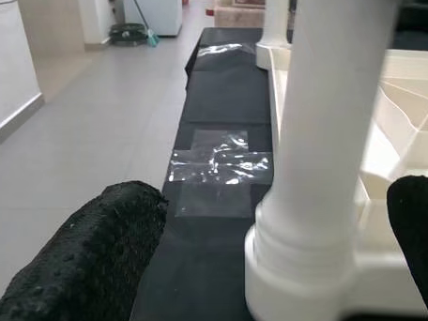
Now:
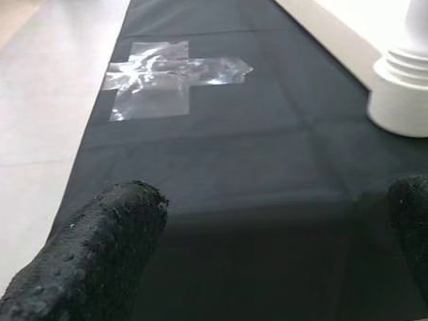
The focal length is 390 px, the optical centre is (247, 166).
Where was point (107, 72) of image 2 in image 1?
[171, 160]
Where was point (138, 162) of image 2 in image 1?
[205, 269]
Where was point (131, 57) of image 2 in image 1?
[194, 146]
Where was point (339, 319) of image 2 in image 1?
out of view
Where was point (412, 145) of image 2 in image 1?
out of view
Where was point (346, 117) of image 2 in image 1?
hidden
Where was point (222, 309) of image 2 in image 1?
out of view
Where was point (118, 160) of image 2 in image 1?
[185, 264]
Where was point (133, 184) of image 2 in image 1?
on the gripper
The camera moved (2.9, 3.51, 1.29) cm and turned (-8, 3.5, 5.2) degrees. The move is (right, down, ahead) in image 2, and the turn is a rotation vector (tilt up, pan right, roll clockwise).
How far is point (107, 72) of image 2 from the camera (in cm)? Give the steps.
Same point in image 1: (171, 160)
Lens distortion: small
Corrected for the turn = (171, 160) rotated by (8, -3.5, -5.2) degrees = (142, 113)
Parallax in y = 113 − 72 = 41 px
Pixels from centre = 113 − 166 = -53 px
Depth = (focal length × move down − pixels from centre × move ahead) / parallax = (390 × 3.51 − (-53) × 1.29) / 41 = (1368.9 − (-68.37)) / 41 = 1437.27 / 41 = 35.1 cm
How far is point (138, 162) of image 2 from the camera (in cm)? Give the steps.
Same point in image 1: (205, 269)
Lens distortion: small
Corrected for the turn = (205, 269) rotated by (8, -3.5, -5.2) degrees = (189, 217)
Parallax in y = 217 − 162 = 55 px
Pixels from centre = 217 − 166 = 51 px
Depth = (focal length × move down − pixels from centre × move ahead) / parallax = (390 × 3.51 − 51 × 1.29) / 55 = (1368.9 − 65.79) / 55 = 1303.11 / 55 = 23.7 cm
